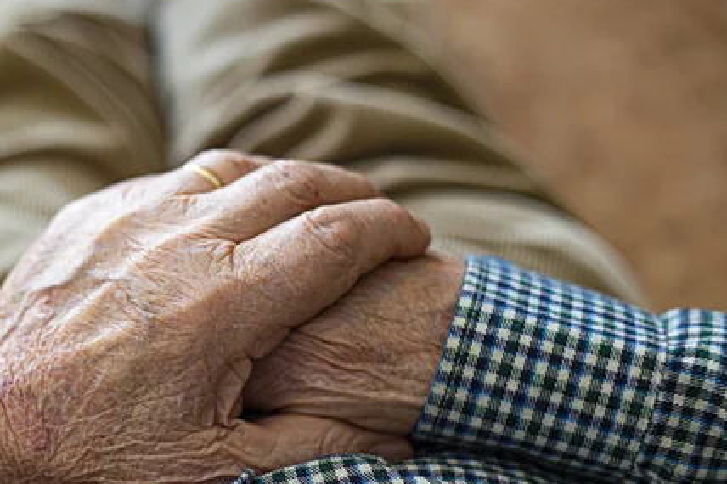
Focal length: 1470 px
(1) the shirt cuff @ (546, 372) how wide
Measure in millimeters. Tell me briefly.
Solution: That'd be about 63mm.
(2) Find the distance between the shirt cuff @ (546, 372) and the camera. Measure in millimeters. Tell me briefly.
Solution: It's about 427mm away.
